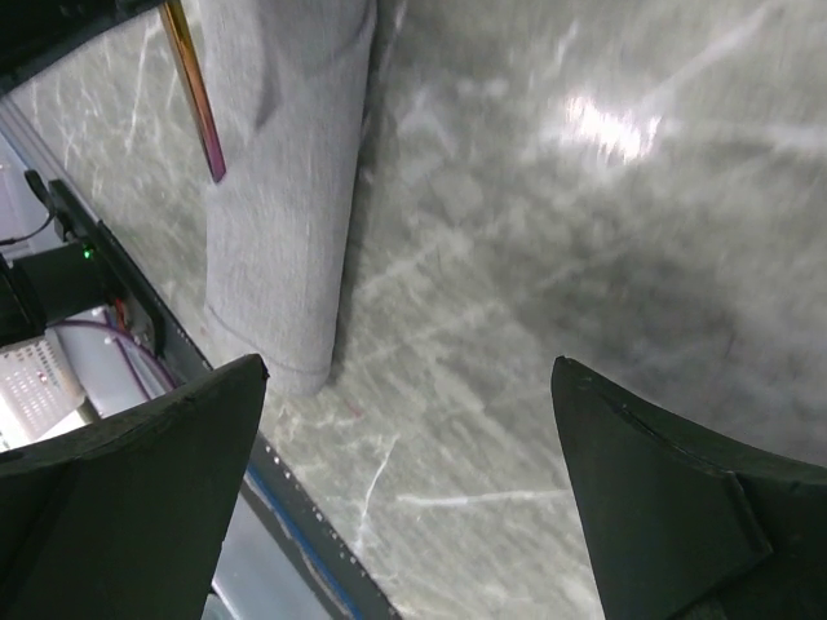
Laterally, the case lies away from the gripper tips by 0.049 m left.
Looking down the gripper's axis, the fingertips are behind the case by 0.079 m.
